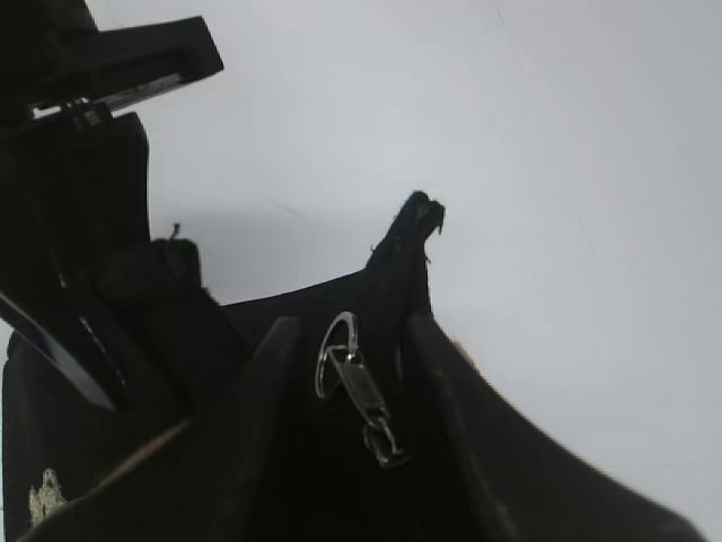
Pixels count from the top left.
For this image, determine the depth of pixel x=690, y=47.
Answer: 53.8 cm
Check which of pixel x=262, y=19 and pixel x=52, y=89 is farther from the camera.
Answer: pixel x=262, y=19
Range to pixel x=535, y=59?
Answer: 46.2 cm
Depth to pixel x=539, y=395, please.
Answer: 34.3 cm
depth from camera for pixel x=561, y=428
Answer: 33.9 cm
